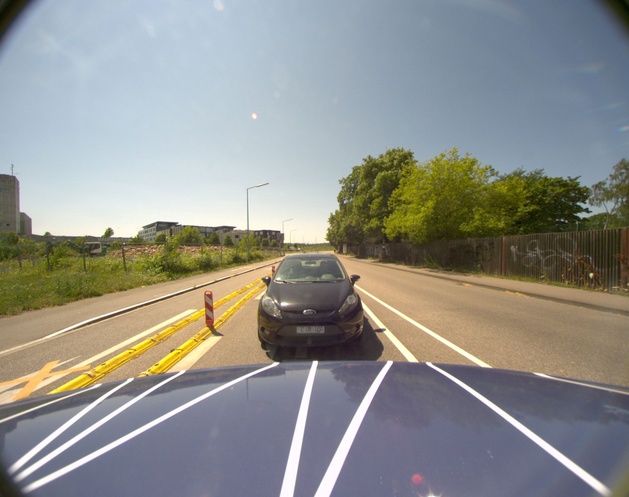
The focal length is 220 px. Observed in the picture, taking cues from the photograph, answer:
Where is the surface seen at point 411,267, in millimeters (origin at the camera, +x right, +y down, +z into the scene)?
(7892, 1342, 18136)

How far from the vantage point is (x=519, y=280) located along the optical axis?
32.2ft

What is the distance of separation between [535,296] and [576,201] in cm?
5781

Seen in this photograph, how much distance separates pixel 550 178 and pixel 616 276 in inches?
2204

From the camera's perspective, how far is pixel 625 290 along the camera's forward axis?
22.4 feet

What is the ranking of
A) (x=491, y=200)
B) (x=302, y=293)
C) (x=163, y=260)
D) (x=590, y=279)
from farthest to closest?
(x=491, y=200) > (x=163, y=260) > (x=590, y=279) > (x=302, y=293)

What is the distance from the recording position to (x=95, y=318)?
5537 mm

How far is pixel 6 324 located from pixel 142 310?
2551 millimetres

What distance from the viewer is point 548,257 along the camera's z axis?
8.97 m

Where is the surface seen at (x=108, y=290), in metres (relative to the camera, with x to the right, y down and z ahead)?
(-7.63, 1.44, 8.12)

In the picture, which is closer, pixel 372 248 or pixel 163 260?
pixel 163 260

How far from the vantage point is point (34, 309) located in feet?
19.5

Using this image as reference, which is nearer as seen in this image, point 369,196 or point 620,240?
point 620,240

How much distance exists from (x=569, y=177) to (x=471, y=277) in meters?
55.7

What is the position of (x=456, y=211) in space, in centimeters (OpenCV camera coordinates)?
(897, -251, 1413)

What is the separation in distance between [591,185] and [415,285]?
7129cm

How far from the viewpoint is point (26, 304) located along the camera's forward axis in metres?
5.85

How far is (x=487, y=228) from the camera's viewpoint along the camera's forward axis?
1207 cm

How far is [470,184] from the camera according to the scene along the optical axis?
14739 mm

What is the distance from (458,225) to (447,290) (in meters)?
6.93

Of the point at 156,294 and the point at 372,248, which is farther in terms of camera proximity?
the point at 372,248

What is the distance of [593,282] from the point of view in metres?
7.52

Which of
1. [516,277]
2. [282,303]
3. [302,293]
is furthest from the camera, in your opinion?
[516,277]
